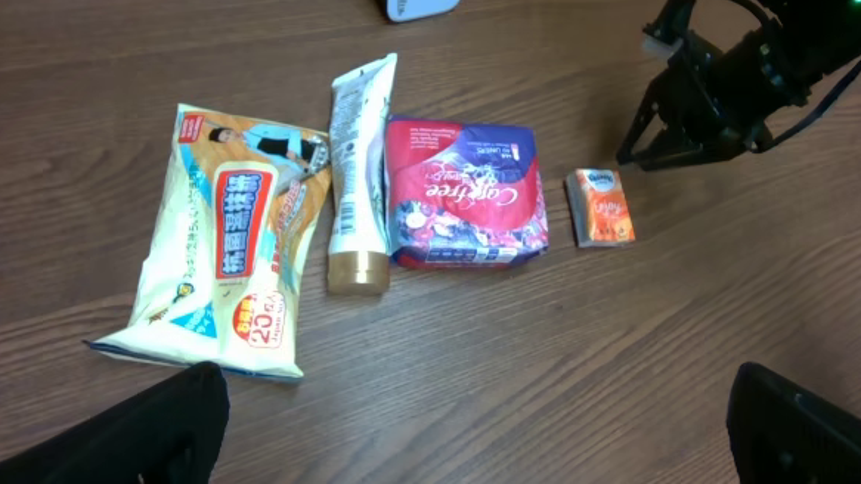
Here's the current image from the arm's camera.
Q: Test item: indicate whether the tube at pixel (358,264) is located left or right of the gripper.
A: left
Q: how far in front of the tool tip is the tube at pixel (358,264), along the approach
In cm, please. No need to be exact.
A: 24
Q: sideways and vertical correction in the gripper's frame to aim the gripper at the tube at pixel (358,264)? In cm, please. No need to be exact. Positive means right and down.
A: [-8, 12]
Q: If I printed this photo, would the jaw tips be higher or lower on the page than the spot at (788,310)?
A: lower
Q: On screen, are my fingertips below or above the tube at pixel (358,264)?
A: below
